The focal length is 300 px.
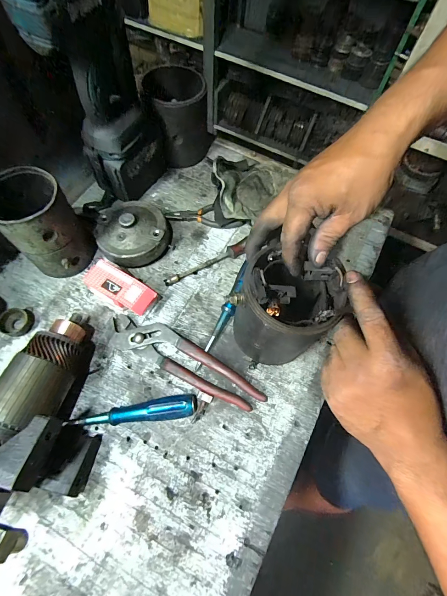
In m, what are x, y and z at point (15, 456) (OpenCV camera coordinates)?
(-0.178, 0.136, 0.253)

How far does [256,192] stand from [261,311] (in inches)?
12.19

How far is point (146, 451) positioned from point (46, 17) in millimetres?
466

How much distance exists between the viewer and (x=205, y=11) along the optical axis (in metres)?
1.035

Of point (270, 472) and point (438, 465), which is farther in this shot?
point (270, 472)

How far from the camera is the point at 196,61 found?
1.234 metres

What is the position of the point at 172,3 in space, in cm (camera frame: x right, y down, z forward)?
(-17.8, -102.5, 103.0)

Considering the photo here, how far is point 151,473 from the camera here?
0.360m

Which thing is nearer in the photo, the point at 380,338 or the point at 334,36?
the point at 380,338

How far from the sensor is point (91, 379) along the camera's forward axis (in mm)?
401

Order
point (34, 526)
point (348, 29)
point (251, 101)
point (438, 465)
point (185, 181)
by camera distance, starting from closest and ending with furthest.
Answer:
point (438, 465)
point (34, 526)
point (185, 181)
point (348, 29)
point (251, 101)

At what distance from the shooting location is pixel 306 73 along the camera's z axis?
3.624 ft

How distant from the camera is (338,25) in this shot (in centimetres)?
104.7

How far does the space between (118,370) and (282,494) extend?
0.262 meters

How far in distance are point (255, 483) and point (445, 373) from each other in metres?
0.244

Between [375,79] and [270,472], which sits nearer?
[270,472]

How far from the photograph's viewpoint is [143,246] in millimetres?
445

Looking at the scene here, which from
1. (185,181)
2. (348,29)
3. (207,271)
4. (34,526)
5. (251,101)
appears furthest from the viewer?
(251,101)

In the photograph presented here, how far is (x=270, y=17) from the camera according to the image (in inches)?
41.11

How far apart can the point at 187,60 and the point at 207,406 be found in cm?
142.2

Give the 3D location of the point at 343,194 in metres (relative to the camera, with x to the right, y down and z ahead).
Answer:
(0.106, -0.091, 0.261)

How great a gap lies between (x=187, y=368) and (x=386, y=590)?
49.28 inches

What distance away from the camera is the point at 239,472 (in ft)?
1.201
